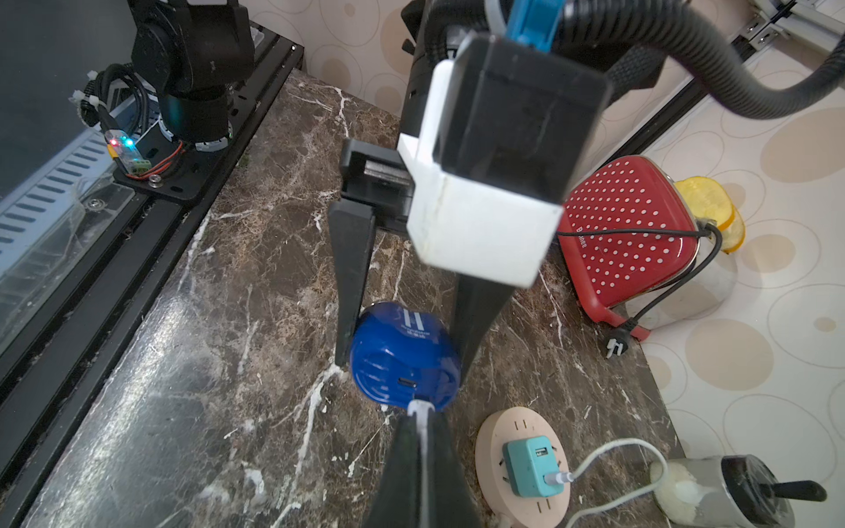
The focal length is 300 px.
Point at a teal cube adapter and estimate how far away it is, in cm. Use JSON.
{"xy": [529, 453], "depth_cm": 25.6}
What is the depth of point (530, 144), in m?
0.061
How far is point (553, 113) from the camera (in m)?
0.059
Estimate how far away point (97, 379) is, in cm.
21.8
